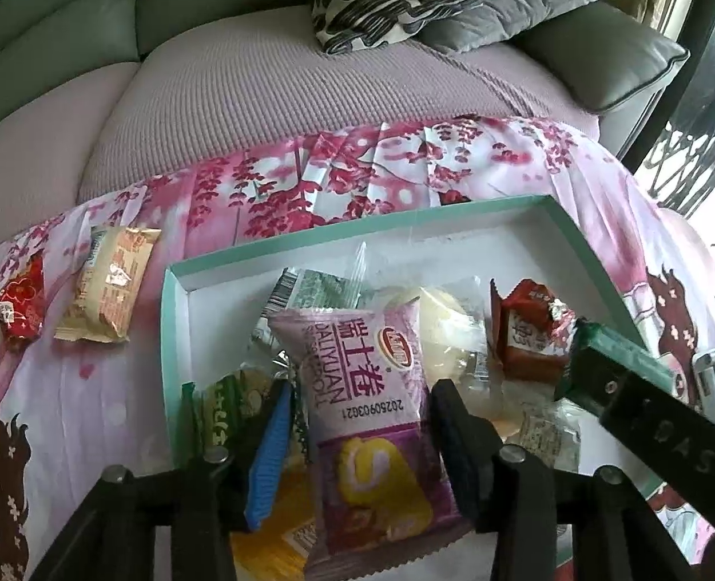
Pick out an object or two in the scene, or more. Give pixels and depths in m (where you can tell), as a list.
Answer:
- tan wrapped cake (107, 286): 0.192 m
- tray (562, 217): 0.244 m
- small red packet (22, 303)
- pink printed cloth (362, 180): 0.286 m
- small green packet (225, 403): 0.160 m
- purple swiss-roll packet (368, 409): 0.096 m

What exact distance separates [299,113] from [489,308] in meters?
0.282

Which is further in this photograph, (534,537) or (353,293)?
(353,293)

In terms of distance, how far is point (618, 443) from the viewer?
0.173m

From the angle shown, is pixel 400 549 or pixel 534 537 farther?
pixel 400 549

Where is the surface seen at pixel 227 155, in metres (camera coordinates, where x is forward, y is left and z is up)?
(0.305, 0.125, 0.131)

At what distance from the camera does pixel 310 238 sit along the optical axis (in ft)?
0.742

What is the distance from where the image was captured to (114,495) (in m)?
0.057

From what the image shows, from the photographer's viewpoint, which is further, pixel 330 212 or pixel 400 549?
pixel 330 212

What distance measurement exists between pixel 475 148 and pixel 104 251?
33.6 cm

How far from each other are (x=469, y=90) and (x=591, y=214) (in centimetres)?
23.2

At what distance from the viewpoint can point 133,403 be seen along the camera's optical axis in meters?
0.185

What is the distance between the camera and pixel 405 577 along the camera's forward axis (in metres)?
0.141

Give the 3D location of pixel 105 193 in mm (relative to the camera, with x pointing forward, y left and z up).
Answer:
(315, 288, 112)

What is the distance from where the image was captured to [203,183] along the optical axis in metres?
0.276

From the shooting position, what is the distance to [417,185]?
11.26 inches

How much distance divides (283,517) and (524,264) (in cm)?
23.2

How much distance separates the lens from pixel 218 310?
0.220 meters
